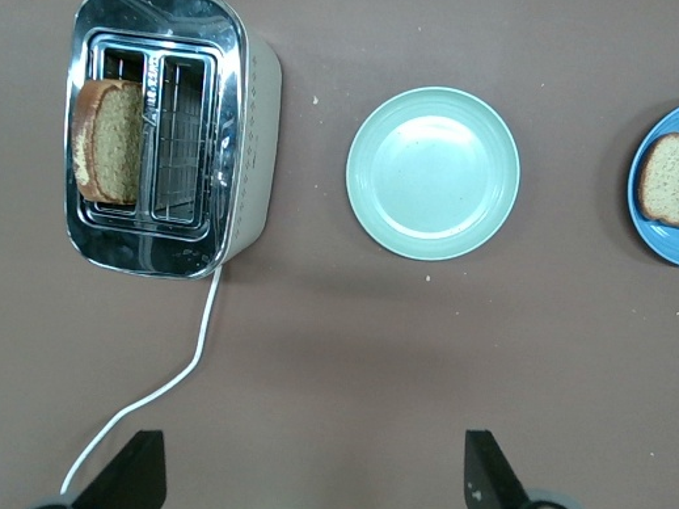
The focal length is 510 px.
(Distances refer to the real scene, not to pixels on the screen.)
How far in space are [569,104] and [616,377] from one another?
34.7 cm

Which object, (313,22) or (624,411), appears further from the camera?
(624,411)

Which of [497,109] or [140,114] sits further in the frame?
[497,109]

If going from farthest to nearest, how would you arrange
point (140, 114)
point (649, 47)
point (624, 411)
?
point (624, 411), point (649, 47), point (140, 114)

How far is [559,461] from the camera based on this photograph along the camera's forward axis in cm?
66.6

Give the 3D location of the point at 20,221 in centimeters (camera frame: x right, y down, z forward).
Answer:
(-40.7, -4.3, 65.0)

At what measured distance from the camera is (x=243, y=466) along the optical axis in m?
0.698

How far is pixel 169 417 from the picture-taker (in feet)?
2.267

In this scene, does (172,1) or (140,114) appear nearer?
(172,1)

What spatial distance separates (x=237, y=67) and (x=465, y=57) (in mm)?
285

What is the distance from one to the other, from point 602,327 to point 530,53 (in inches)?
13.56

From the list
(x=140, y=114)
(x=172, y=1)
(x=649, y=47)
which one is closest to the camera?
(x=172, y=1)

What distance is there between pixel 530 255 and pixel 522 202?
65mm

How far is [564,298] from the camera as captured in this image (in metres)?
0.623

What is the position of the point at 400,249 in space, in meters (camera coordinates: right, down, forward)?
(0.073, -0.006, 0.608)

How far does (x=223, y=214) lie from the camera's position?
0.449 metres

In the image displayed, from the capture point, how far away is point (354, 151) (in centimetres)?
58.6

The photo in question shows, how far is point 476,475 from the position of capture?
13.5 cm

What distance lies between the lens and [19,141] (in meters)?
0.630

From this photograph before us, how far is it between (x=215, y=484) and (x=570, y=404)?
0.490 metres

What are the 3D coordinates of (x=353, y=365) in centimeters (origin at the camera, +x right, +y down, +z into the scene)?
(1.8, 14.3, 65.9)

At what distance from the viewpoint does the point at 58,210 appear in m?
0.644

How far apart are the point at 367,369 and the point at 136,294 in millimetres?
313
